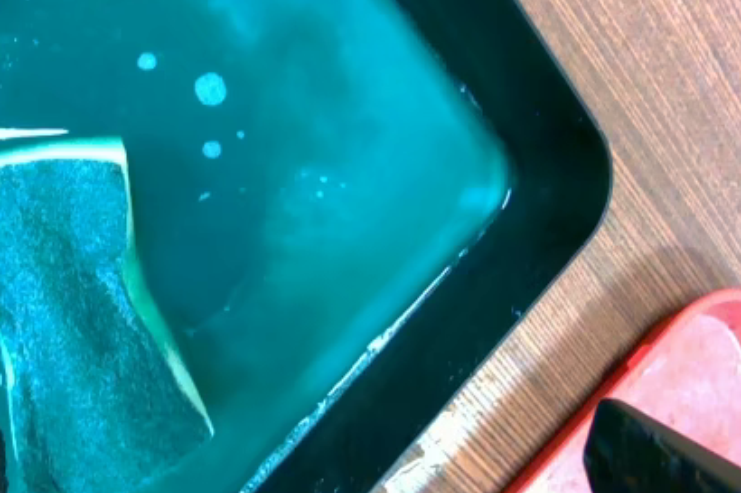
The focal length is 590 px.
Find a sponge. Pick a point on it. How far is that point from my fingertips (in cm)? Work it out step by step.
Where the fingertips would meet: at (290, 433), depth ≈ 9.5 cm
Sponge: at (18, 223), depth ≈ 14.0 cm
Forward = object depth - fingertip depth = 14.0 - 9.5 = 4.5 cm
Right of the fingertips ≈ -6.5 cm
Down from the fingertips ≈ -3.4 cm
Total distance = sqrt(forward^2 + right^2 + down^2) = sqrt(4.5^2 + (-6.5)^2 + (-3.4)^2) = 8.6 cm
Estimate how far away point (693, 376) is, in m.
0.26
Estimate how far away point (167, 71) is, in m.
0.17
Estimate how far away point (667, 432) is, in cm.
8.0
